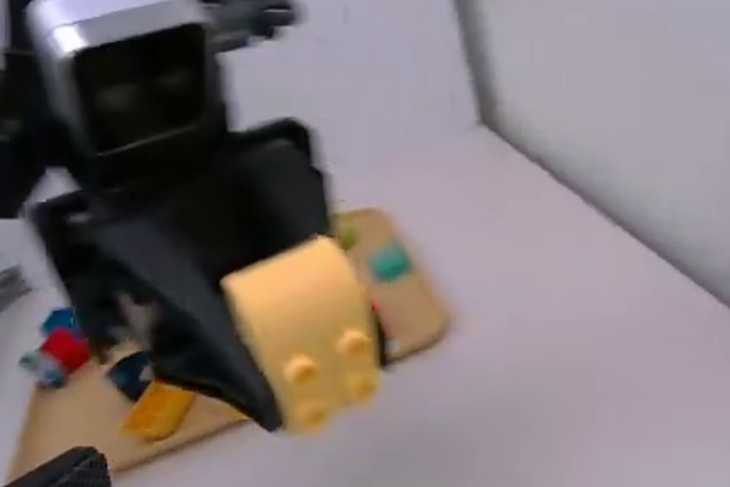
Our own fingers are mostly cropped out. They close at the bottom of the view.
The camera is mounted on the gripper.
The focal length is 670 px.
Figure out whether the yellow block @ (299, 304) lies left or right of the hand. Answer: left
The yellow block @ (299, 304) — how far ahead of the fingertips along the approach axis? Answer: around 80 millimetres
